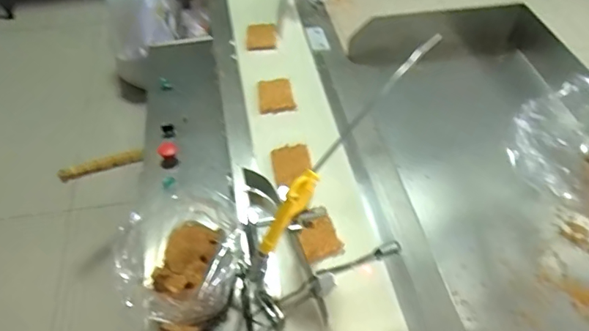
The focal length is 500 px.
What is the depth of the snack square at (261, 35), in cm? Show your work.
Opposite edges: (246, 37), (277, 37)
True size ≈ 7.1 cm
Size in the image = 277 - 246 = 31 px
Depth = focal length × true size / size in the image = 500 × 7.1 / 31 = 114.5 cm
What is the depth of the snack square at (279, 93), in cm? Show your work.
Opposite edges: (258, 104), (296, 104)
True size ≈ 7.7 cm
Size in the image = 296 - 258 = 38 px
Depth = focal length × true size / size in the image = 500 × 7.7 / 38 = 101.3 cm
